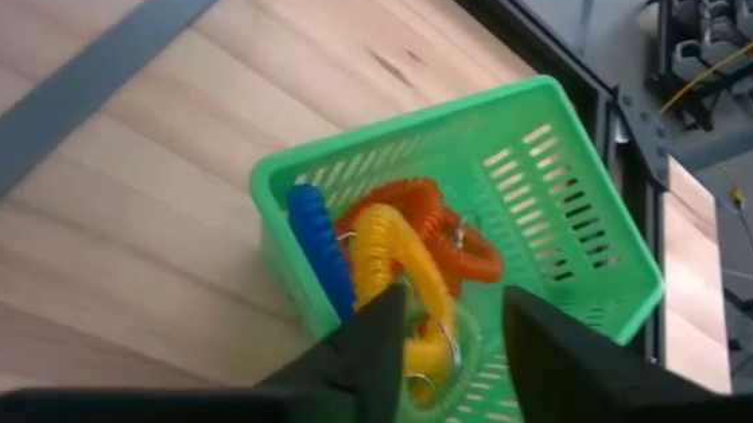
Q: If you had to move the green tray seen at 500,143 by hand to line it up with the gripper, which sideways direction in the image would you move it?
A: Left
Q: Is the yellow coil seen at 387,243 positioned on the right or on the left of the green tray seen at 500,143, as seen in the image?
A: Left
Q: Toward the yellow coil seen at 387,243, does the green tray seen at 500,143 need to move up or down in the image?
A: Down
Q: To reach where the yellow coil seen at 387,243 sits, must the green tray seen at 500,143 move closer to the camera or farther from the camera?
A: Closer
